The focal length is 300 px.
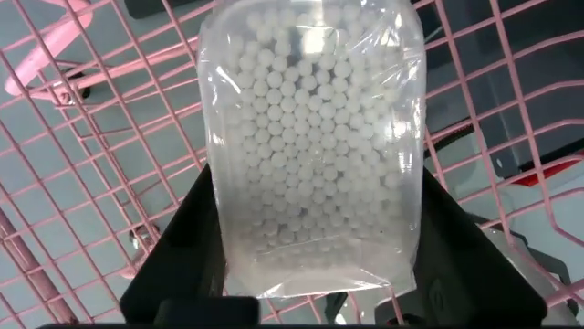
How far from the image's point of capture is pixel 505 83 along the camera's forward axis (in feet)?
0.862

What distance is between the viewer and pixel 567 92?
0.263 m

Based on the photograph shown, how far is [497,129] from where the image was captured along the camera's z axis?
26.8 cm

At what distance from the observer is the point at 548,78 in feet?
0.860

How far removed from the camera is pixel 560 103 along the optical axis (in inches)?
10.36

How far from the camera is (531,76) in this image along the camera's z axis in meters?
0.262

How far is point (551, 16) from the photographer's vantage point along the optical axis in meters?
0.257
